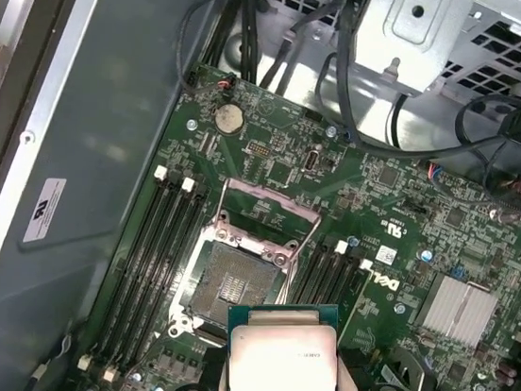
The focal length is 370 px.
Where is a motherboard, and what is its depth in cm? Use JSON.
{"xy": [260, 208], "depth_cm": 27.6}
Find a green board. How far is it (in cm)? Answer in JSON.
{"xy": [381, 205], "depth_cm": 27.6}
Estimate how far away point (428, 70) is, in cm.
19.0
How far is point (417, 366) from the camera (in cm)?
22.4
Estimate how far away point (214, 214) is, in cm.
27.7
